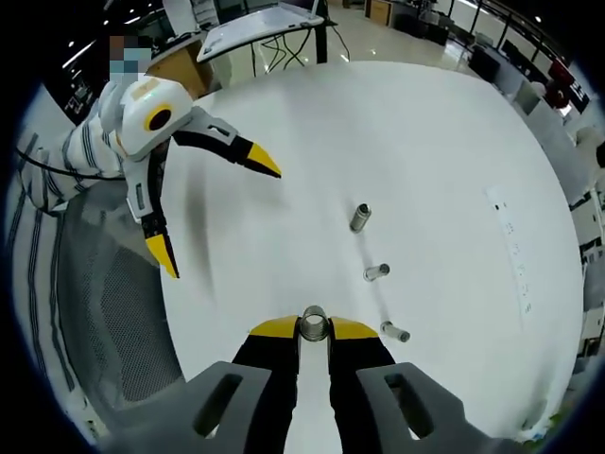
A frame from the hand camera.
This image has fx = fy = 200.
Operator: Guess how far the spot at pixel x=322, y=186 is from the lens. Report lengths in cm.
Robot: The depth is 26.7 cm.
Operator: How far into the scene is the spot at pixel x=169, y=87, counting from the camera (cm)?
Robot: Roughly 9.5 cm from the viewpoint.
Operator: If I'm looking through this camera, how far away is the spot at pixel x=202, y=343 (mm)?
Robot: Looks like 210 mm.
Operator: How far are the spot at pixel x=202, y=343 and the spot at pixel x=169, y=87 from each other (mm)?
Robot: Roughly 288 mm.
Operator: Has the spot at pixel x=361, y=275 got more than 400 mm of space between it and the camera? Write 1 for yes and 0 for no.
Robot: 0
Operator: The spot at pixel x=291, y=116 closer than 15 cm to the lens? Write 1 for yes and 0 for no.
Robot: 0
